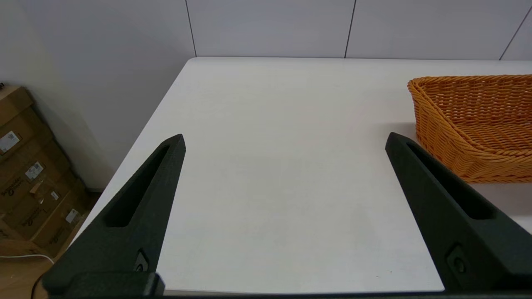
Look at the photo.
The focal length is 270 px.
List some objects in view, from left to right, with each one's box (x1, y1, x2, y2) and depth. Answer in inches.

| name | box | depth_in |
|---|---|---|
| brown cardboard box | [0, 141, 69, 213] | 37.7 |
| brown cardboard box | [0, 126, 53, 186] | 32.0 |
| brown cardboard box | [0, 86, 32, 127] | 31.8 |
| brown cardboard box | [0, 107, 44, 162] | 32.8 |
| brown cardboard box | [0, 180, 87, 257] | 39.4 |
| brown cardboard box | [0, 170, 76, 240] | 35.1 |
| brown wicker basket | [408, 75, 532, 182] | 18.2 |

